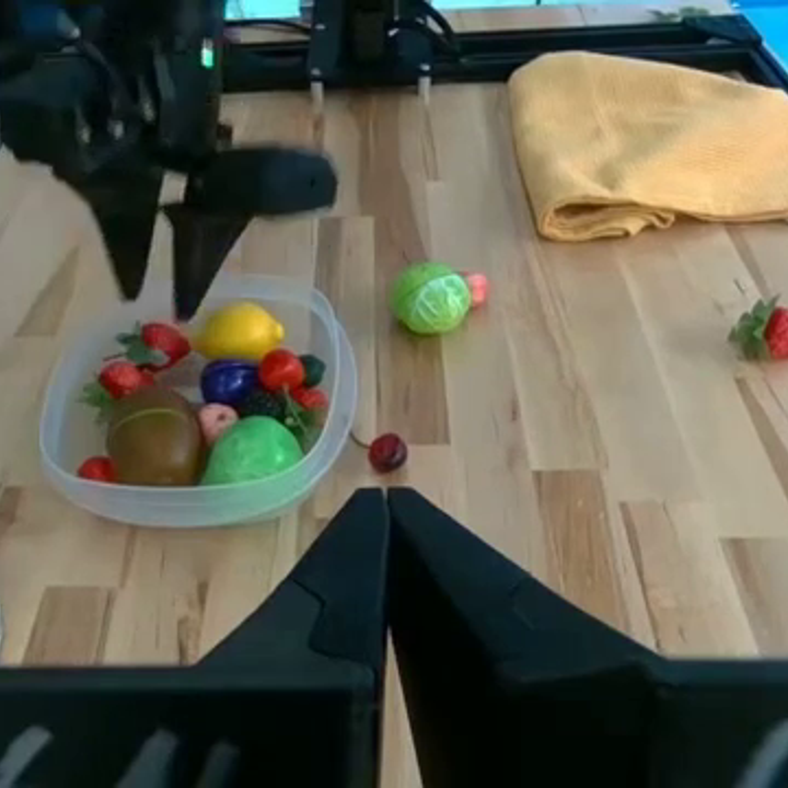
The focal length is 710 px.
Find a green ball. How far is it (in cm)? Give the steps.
Location: (430, 305)
Edge pixels: (392, 298), (469, 298)
Size in the image = 469 - 392 = 77 px
Actual size ~ 4.8 cm
Distance from the camera = focal length * actual size / size in the image = 710 * 4.8 / 77 = 44.3 cm
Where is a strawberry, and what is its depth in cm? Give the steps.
Location: (765, 335)
Edge pixels: (768, 300), (768, 357)
Size in the image = 357 - 300 = 57 px
Actual size ~ 3.5 cm
Distance from the camera = focal length * actual size / size in the image = 710 * 3.5 / 57 = 43.6 cm
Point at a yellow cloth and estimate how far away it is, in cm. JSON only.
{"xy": [653, 141], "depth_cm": 54.5}
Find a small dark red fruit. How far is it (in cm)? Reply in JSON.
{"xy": [386, 449], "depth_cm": 40.0}
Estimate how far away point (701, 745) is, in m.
0.036
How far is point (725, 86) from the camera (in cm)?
57.2
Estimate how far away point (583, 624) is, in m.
0.064
